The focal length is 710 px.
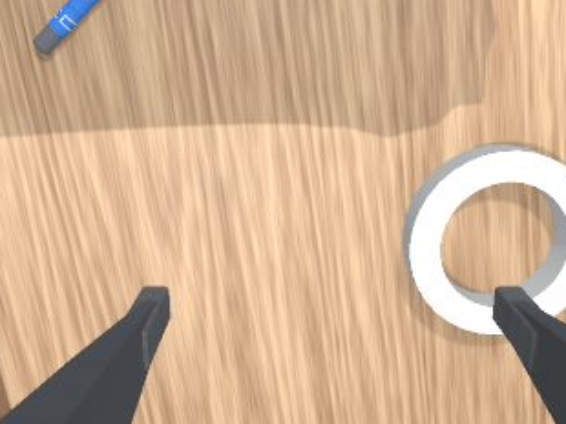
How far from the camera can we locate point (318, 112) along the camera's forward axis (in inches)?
16.24

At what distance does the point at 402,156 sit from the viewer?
42.0 centimetres

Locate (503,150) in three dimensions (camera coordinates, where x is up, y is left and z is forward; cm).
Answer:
(3.4, -12.4, 39.9)

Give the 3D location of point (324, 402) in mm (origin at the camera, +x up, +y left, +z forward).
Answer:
(-125, -27, 457)

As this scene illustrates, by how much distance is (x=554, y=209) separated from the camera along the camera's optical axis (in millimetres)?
422

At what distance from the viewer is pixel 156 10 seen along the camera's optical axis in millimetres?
397

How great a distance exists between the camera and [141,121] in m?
0.41

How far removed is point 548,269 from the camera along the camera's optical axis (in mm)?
428

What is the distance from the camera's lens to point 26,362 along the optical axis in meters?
0.45

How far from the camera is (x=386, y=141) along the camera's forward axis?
0.42m

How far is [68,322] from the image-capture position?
0.44 metres
